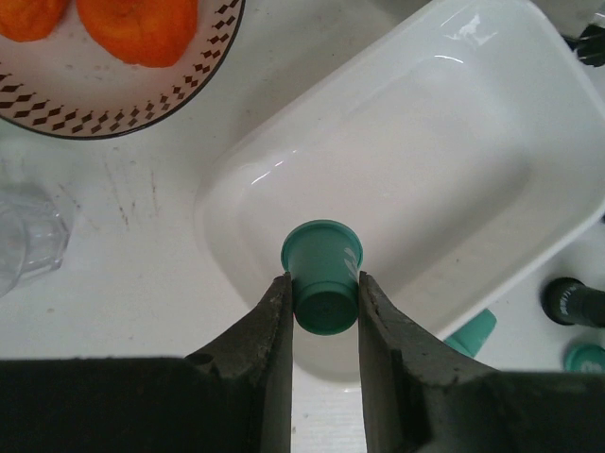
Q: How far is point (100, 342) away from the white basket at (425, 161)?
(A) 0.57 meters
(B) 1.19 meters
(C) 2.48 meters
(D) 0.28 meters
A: (D)
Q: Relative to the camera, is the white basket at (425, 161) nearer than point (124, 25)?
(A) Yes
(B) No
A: (B)
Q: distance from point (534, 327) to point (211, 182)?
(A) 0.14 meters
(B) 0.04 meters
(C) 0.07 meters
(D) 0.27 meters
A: (D)
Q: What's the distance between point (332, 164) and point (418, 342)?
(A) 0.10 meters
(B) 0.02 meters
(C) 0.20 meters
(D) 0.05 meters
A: (C)
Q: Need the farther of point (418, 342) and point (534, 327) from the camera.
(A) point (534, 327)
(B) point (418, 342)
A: (A)
